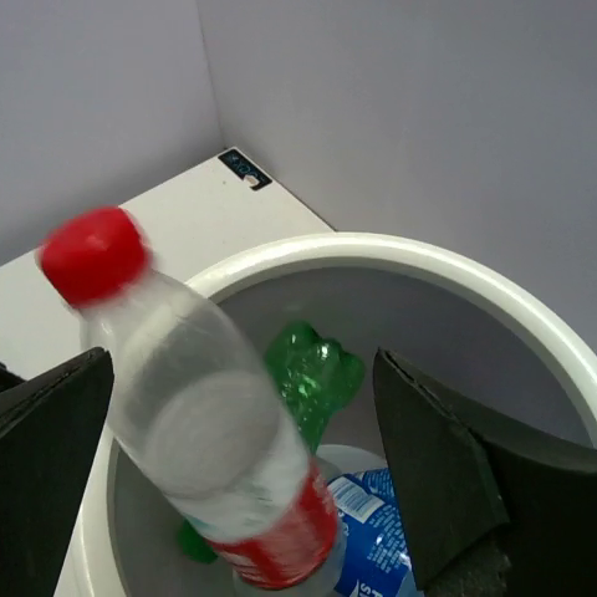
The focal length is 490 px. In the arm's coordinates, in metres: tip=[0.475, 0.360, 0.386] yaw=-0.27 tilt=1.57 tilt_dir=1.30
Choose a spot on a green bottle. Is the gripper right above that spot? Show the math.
Green bottle: pixel (315, 373)
Where the gripper would land: (256, 432)
Gap right in the picture ≈ 0.029 m
Gap up in the picture ≈ 0.081 m
Picture right, in the arm's axes = (cos(yaw), sin(yaw)) = (cos(-0.27), sin(-0.27)) = (0.964, -0.267)
Picture up, in the arm's axes = (-sin(yaw), cos(yaw)) = (0.267, 0.964)
Move = gap right · picture right + gap up · picture up = 0.029 · (0.964, -0.267) + 0.081 · (0.267, 0.964) = (0.050, 0.070) m
New position = tip + move = (0.475, 0.360) + (0.050, 0.070) = (0.525, 0.430) m
Length of the move = √(0.050² + 0.070²) = 0.086 m
Lined up (within 0.02 m)? 0.086 ≥ 0.02, so no
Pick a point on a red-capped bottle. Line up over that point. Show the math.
Red-capped bottle: pixel (200, 423)
Where the gripper would land: (256, 432)
Gap right in the picture ≈ -0.019 m
Gap up in the picture ≈ -0.002 m
Picture right, in the arm's axes = (cos(yaw), sin(yaw)) = (cos(-0.27), sin(-0.27)) = (0.964, -0.267)
Picture up, in the arm's axes = (-sin(yaw), cos(yaw)) = (0.267, 0.964)
Move = gap right · picture right + gap up · picture up = -0.019 · (0.964, -0.267) + (-0.002) · (0.267, 0.964) = (-0.019, 0.003) m
New position = tip + move = (0.475, 0.360) + (-0.019, 0.003) = (0.456, 0.363) m
Length of the move = √((-0.019)² + 0.003²) = 0.019 m
Lined up before moving (within 0.02 m)? 0.019 < 0.02, so yes
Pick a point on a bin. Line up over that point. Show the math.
Bin: pixel (511, 311)
Where the gripper would land: (256, 432)
Gap right in the picture ≈ 0.130 m
Gap up in the picture ≈ 0.077 m
Picture right, in the arm's axes = (cos(yaw), sin(yaw)) = (cos(-0.27), sin(-0.27)) = (0.964, -0.267)
Picture up, in the arm's axes = (-sin(yaw), cos(yaw)) = (0.267, 0.964)
Move = gap right · picture right + gap up · picture up = 0.130 · (0.964, -0.267) + 0.077 · (0.267, 0.964) = (0.146, 0.040) m
New position = tip + move = (0.475, 0.360) + (0.146, 0.040) = (0.621, 0.400) m
Length of the move = √(0.146² + 0.040²) = 0.151 m
Lined up before moving (within 0.02 m)? 0.151 ≥ 0.02, so no
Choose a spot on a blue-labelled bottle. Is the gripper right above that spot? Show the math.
Blue-labelled bottle: pixel (374, 535)
Where the gripper would land: (256, 432)
Gap right in the picture ≈ 0.058 m
Gap up in the picture ≈ -0.007 m
Picture right, in the arm's axes = (cos(yaw), sin(yaw)) = (cos(-0.27), sin(-0.27)) = (0.964, -0.267)
Picture up, in the arm's axes = (-sin(yaw), cos(yaw)) = (0.267, 0.964)
Move = gap right · picture right + gap up · picture up = 0.058 · (0.964, -0.267) + (-0.007) · (0.267, 0.964) = (0.054, -0.022) m
New position = tip + move = (0.475, 0.360) + (0.054, -0.022) = (0.529, 0.338) m
Length of the move = √(0.054² + (-0.022)²) = 0.058 m
Lined up (within 0.02 m)? 0.058 ≥ 0.02, so no
